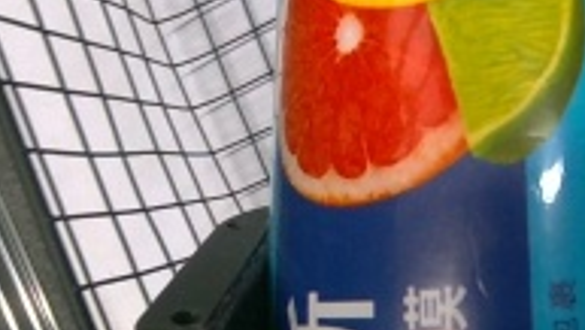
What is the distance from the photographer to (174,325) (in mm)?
73

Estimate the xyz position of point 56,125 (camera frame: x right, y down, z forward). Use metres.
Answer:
(-0.071, -0.012, 0.220)

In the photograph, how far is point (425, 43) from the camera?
6.7cm

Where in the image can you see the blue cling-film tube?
[504,225]

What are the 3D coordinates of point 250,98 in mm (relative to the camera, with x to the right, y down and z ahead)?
(-11, -19, 193)

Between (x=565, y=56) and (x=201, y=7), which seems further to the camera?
(x=201, y=7)

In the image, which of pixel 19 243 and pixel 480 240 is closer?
pixel 480 240

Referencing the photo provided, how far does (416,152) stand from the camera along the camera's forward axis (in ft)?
0.215

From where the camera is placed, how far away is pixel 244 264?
85 millimetres

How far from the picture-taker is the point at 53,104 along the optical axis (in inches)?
8.70

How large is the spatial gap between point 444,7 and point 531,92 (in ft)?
0.041

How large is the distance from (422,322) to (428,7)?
0.032m

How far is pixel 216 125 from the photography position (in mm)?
197

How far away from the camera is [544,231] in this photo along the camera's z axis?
2.35 inches

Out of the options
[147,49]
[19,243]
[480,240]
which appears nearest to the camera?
[480,240]

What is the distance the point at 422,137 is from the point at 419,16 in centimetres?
1.3

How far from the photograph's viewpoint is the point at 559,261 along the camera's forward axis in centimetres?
5.9

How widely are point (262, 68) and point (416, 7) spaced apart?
0.126 meters
